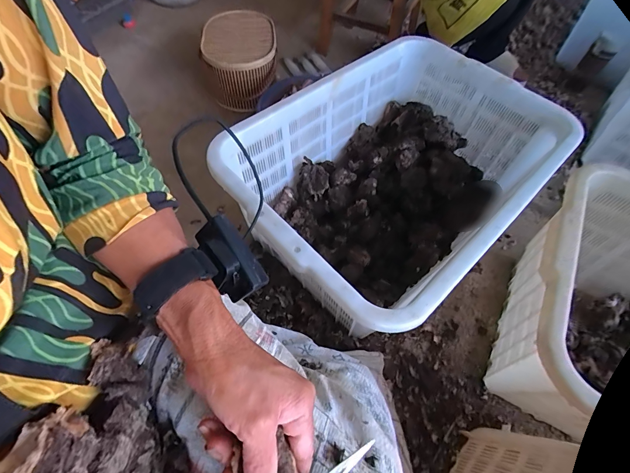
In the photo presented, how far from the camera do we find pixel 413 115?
2.750ft

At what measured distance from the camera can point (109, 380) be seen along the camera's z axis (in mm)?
235

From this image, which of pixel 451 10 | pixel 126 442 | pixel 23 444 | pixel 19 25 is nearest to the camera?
pixel 19 25

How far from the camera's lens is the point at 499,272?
768mm

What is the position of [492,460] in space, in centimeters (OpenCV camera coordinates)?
(26.5, 33.5, 48.8)

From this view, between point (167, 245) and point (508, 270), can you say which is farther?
point (508, 270)

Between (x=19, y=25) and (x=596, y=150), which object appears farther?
(x=596, y=150)

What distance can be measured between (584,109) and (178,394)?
5.187ft

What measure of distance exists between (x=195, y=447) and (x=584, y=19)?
2.070 meters

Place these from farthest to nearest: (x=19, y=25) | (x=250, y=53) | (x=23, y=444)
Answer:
(x=250, y=53) → (x=23, y=444) → (x=19, y=25)

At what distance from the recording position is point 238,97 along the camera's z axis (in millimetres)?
949

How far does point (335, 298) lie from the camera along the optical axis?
443 mm

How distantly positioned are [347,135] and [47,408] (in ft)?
2.493

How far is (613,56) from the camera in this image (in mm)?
1058

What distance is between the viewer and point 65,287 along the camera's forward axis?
8.87 inches

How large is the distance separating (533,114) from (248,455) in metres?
0.801

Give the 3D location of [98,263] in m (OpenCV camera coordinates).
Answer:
(-0.170, 0.021, 0.257)

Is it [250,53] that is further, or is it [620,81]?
[620,81]

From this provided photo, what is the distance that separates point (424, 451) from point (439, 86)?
827mm

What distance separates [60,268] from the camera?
0.740ft

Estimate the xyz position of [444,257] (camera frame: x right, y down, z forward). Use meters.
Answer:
(0.260, 0.043, 0.656)

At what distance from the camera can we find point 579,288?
77.7cm

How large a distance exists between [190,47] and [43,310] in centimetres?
129.3
